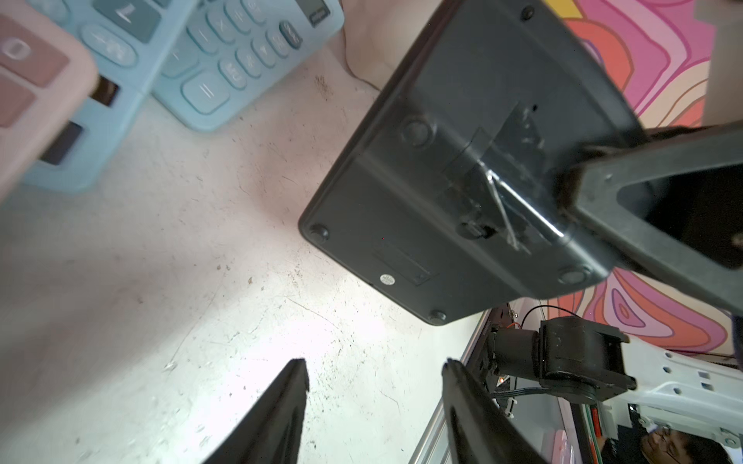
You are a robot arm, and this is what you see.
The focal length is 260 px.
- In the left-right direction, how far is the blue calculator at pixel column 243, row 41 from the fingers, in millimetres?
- 82 millimetres left.
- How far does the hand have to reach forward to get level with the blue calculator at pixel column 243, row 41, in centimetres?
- 13.8 centimetres.
